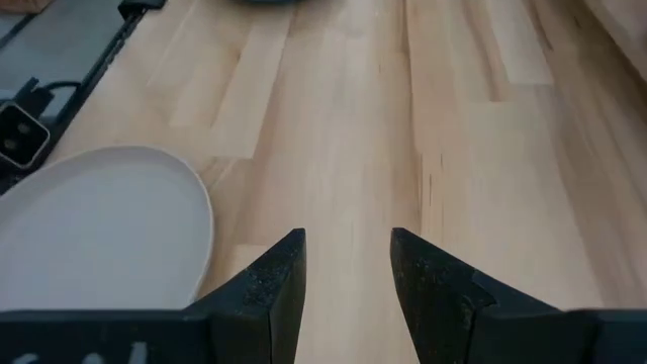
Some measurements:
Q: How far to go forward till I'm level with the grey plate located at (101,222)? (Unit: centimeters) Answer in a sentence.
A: The remaining forward travel before the fingers are even with the grey plate located at (101,222) is 12.9 cm.
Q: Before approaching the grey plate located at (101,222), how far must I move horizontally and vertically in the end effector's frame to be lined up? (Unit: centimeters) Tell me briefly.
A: You'd move 18.1 cm left and 6.1 cm down.
